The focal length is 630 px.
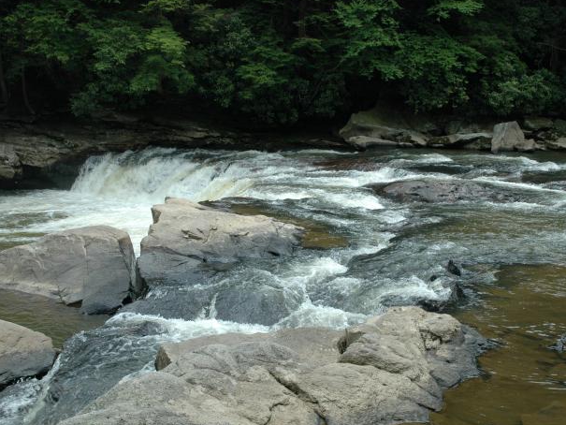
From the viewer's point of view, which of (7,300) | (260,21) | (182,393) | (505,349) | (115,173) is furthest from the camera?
(260,21)

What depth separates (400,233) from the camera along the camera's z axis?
412 inches

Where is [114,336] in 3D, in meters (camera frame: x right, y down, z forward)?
(-1.84, 1.36, 6.96)

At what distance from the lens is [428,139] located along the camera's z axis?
791 inches

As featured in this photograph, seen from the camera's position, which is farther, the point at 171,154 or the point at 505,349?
the point at 171,154

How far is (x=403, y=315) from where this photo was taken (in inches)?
237

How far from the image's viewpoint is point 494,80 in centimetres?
2138

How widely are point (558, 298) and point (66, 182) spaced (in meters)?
15.2

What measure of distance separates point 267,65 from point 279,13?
285 cm

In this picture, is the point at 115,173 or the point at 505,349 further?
the point at 115,173

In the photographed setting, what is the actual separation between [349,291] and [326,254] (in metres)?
1.52

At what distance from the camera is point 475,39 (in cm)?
2152

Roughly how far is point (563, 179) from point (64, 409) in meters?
12.3

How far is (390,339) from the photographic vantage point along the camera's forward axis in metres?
5.45

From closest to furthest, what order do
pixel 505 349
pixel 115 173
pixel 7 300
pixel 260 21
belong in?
pixel 505 349, pixel 7 300, pixel 115 173, pixel 260 21

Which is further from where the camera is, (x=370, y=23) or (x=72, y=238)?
(x=370, y=23)

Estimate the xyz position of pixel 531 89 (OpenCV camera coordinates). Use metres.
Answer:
(8.30, -4.10, 20.80)

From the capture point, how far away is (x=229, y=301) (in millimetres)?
7777

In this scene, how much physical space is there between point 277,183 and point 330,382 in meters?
9.79

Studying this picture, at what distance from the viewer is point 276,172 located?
51.8 ft

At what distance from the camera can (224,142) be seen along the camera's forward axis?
20567 millimetres

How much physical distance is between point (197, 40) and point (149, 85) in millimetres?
3728

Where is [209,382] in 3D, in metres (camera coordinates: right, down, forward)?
(-0.51, 1.18, 4.39)
